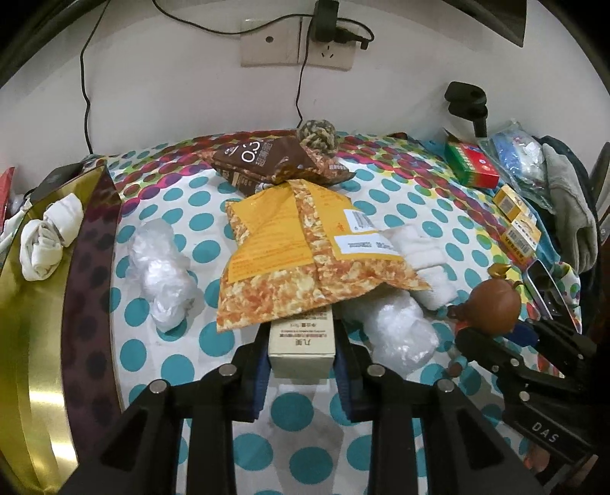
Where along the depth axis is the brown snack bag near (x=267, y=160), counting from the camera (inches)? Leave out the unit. 7.7
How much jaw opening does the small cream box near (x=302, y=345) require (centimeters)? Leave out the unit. 2.8
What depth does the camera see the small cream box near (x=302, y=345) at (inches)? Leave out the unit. 3.7
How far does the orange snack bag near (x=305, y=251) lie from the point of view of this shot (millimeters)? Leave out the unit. 110
